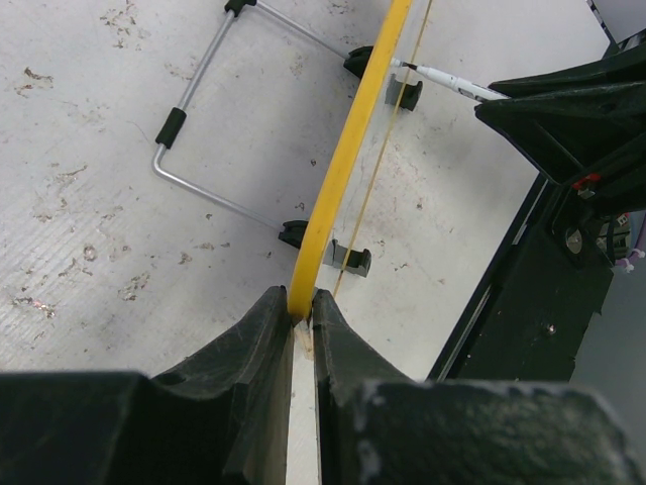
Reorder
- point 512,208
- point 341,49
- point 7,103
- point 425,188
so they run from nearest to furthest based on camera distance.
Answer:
point 7,103
point 341,49
point 425,188
point 512,208

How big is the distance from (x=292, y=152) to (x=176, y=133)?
0.283ft

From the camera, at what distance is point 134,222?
0.271 metres

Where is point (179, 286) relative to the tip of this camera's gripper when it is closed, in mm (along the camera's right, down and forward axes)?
(-85, 9, 130)

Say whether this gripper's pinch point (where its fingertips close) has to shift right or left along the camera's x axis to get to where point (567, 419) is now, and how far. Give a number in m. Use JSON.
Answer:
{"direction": "right", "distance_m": 0.026}

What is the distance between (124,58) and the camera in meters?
0.280

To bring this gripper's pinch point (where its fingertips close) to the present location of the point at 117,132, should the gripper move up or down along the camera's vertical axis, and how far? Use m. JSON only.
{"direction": "up", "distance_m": 0.088}

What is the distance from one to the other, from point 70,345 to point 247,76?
216mm

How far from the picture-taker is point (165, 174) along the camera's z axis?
0.923 feet

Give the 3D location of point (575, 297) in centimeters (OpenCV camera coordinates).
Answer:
(28.1, 6.1, 48.5)

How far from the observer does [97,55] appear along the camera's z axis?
10.70 inches

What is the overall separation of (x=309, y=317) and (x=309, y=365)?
47 millimetres

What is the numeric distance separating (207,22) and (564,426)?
342 millimetres

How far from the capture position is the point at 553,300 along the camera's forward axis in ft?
1.529

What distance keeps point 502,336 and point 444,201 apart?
0.142m

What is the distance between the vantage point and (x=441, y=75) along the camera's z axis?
1.017 feet

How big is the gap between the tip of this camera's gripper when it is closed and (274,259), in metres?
0.168

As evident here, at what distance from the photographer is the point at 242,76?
12.58 inches

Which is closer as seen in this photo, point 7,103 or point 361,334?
point 7,103

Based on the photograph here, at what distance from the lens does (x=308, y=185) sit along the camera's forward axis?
0.336m

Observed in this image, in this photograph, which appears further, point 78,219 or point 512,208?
point 512,208

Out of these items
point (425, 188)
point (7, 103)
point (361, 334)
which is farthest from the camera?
point (425, 188)

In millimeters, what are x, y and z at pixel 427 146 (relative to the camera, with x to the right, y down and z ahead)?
(96, -89, 404)

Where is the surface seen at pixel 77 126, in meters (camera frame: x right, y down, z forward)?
(-0.149, -0.070, 0.261)

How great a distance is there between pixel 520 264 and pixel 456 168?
4.74 inches

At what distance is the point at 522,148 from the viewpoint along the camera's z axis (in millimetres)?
312

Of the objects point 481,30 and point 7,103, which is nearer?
point 7,103
